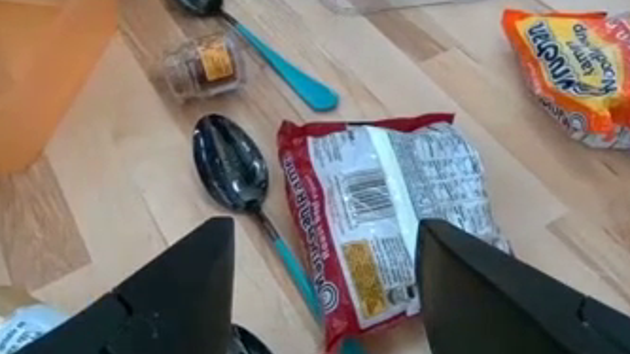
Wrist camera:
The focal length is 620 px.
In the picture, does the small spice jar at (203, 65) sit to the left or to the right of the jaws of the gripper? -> left
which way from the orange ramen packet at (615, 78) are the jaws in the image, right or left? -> left
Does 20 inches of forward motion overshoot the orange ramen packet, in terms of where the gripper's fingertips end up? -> yes
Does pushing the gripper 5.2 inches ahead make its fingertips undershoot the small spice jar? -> yes
